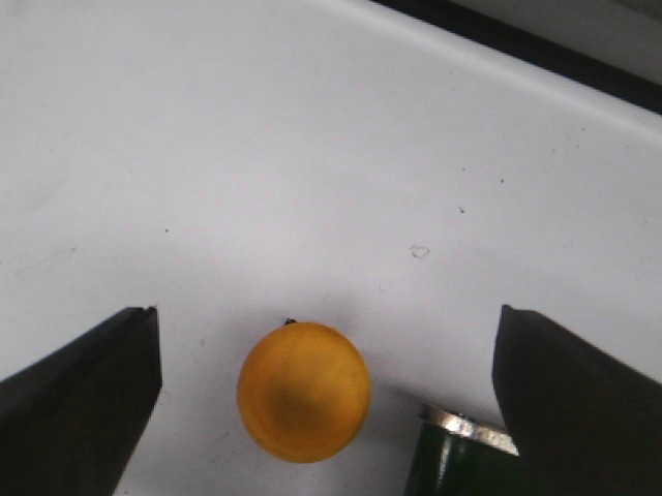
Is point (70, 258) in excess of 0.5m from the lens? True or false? False.
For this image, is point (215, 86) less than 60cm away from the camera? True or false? True.
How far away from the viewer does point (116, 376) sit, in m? Around 0.085m.
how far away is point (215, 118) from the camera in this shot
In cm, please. About 24.1cm.
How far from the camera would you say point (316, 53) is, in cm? I'd say 25.7cm.
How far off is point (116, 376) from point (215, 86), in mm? Close to 186mm.
